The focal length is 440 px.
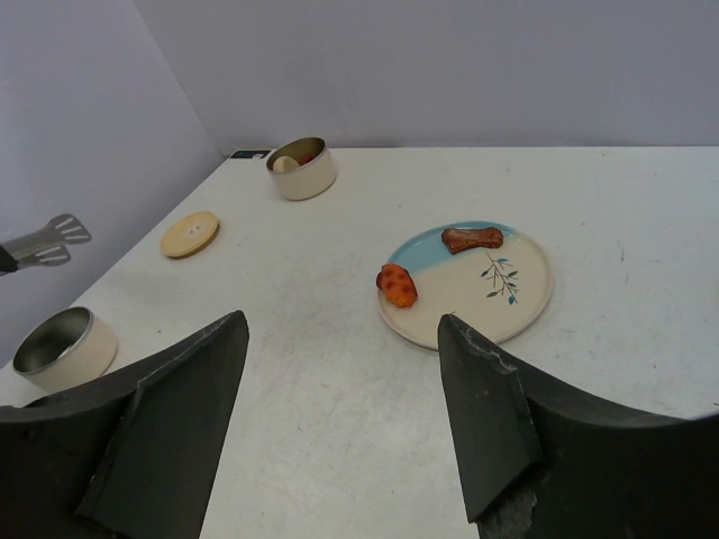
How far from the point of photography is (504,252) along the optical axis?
54.6 centimetres

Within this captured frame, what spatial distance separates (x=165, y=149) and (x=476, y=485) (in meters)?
1.01

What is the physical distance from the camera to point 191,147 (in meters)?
1.00

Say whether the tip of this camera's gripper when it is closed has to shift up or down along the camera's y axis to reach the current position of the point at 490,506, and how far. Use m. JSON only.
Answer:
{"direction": "down", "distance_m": 0.032}

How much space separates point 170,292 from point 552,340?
0.57 m

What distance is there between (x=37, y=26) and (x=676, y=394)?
1.02 metres

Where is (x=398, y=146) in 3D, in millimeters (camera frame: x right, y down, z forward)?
(73, -247, 837)

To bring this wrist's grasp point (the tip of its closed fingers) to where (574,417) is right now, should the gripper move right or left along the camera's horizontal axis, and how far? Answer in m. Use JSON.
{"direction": "right", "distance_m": 0.039}

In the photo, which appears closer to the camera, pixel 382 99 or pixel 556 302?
pixel 556 302

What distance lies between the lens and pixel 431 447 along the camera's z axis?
1.338ft

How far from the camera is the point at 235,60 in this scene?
0.85 m

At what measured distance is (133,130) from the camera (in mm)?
877

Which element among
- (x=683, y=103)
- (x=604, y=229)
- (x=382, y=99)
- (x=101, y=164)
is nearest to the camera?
(x=604, y=229)

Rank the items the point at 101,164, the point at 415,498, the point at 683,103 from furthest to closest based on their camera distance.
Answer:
1. the point at 101,164
2. the point at 683,103
3. the point at 415,498

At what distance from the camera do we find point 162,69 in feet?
3.00

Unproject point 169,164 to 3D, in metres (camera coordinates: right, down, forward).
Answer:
(-0.417, -0.245, 0.957)

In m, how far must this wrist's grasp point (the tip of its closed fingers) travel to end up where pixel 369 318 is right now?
0.40

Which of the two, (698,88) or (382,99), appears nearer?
(698,88)

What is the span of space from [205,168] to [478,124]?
643mm

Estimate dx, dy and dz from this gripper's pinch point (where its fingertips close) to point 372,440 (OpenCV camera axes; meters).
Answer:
(0.019, 0.145, 0.281)

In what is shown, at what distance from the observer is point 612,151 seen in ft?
2.08

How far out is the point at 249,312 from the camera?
24.31 inches

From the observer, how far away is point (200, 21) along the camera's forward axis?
0.82 meters

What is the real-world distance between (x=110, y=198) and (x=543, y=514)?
3.161 feet

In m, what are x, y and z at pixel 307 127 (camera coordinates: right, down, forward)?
(-0.108, -0.306, 0.902)

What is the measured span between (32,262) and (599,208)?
2.249ft

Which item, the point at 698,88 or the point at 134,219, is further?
the point at 134,219
